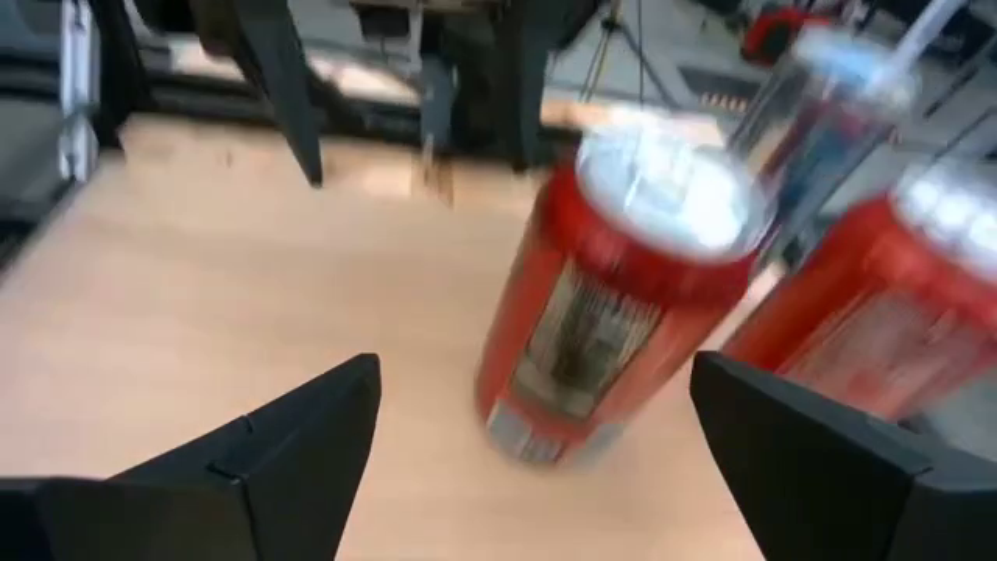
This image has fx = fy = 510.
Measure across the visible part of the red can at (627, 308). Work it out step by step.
Real size ≈ 5.7 cm
Edges: (516, 259), (701, 341)
Size in the image = √((701 - 516)² + (341 - 259)²) = 202 px
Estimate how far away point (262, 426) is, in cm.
7.1
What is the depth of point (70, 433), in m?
0.176
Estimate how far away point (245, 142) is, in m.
0.521
